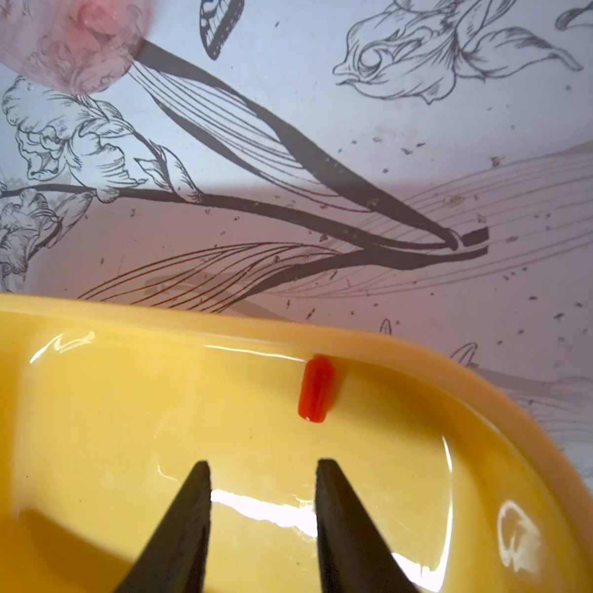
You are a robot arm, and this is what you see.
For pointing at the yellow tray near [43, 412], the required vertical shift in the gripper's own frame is down.
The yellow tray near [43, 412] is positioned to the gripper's left.
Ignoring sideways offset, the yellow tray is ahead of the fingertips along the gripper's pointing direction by 8 cm.
